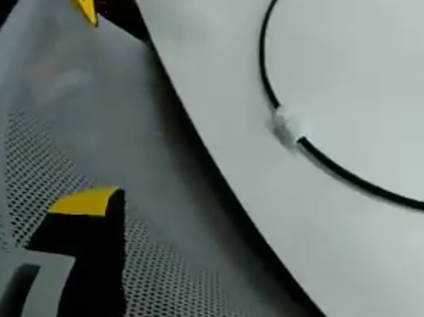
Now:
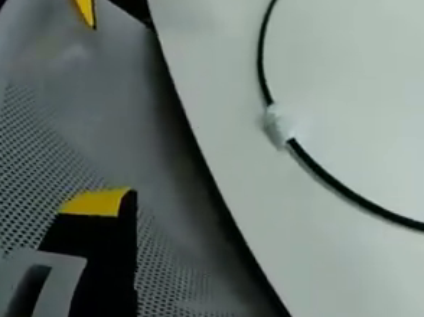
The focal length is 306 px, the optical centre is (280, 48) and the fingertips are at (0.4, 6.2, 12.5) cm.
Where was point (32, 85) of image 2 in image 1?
[36, 104]
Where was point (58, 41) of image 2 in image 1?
[59, 58]
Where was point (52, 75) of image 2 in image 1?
[54, 96]
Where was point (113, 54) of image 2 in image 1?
[112, 72]
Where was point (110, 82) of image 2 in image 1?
[113, 97]
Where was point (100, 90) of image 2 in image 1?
[103, 104]
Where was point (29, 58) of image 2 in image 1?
[32, 75]
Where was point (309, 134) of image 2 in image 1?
[314, 133]
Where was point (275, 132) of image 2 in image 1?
[285, 133]
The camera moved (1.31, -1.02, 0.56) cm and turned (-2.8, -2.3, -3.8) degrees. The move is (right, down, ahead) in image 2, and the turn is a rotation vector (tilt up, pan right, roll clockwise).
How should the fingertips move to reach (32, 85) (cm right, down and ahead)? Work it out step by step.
In image 1: (36, 104)
Lens distortion: too large to triangulate
Depth ~ 18.4 cm
Right of the camera ~ -19.8 cm
Down from the camera ~ 3.0 cm
From the fingertips = (right, down, depth) - fingertips = (-19.8, 3.0, 18.4) - (0.4, 6.2, 12.5) = (-20.2, -3.2, 5.9) cm
Between the fingers? no
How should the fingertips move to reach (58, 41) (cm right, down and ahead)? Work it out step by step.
In image 1: (59, 58)
Lens distortion: too large to triangulate
Depth ~ 23.5 cm
Right of the camera ~ -21.1 cm
Down from the camera ~ -0.7 cm
From the fingertips = (right, down, depth) - fingertips = (-21.1, -0.7, 23.5) - (0.4, 6.2, 12.5) = (-21.5, -6.9, 11.0) cm
Between the fingers? no
